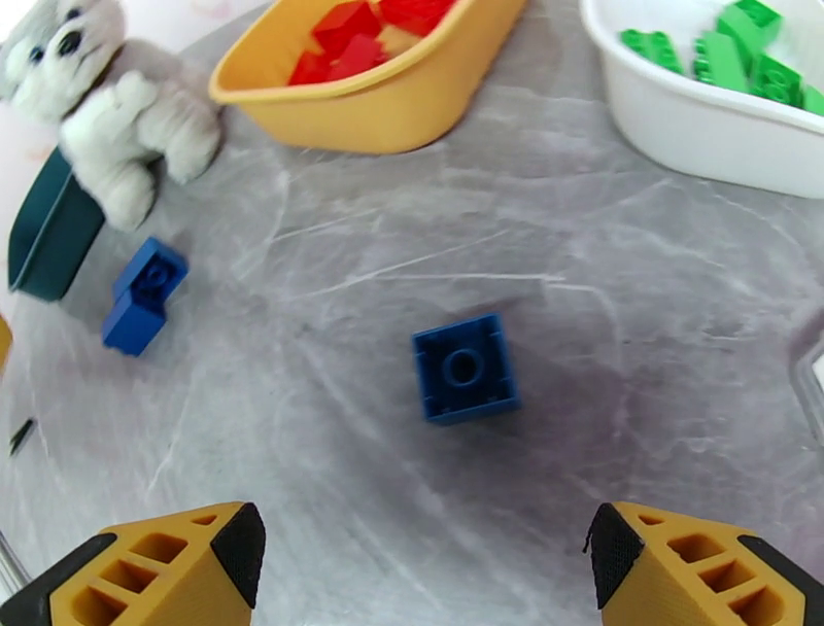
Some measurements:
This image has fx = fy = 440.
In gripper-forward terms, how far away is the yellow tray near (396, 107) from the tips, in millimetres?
142 mm forward.

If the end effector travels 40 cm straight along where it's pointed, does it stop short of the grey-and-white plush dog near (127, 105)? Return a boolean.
False

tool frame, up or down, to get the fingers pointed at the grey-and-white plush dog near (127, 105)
You'd move up.

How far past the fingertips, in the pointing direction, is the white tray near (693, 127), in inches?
3.4 in along the approach axis.

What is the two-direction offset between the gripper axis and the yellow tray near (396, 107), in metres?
The gripper should go 0.014 m left and 0.086 m up.

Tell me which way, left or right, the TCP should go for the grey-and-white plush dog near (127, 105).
Left for the grey-and-white plush dog near (127, 105).

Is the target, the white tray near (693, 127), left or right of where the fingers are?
right

